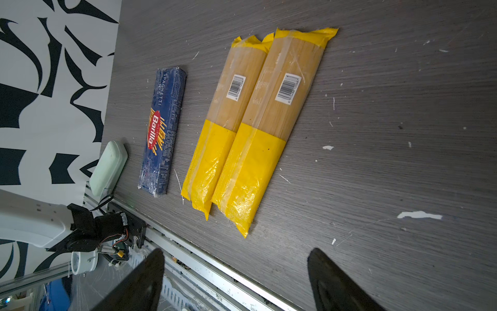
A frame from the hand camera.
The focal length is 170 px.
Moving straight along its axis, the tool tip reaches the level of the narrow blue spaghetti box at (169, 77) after 36.5cm.
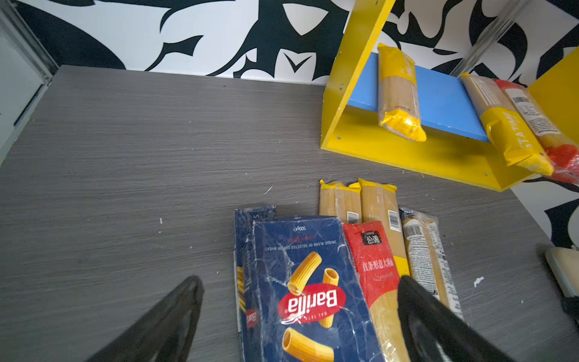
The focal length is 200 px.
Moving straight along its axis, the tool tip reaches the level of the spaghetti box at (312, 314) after 8.1cm.
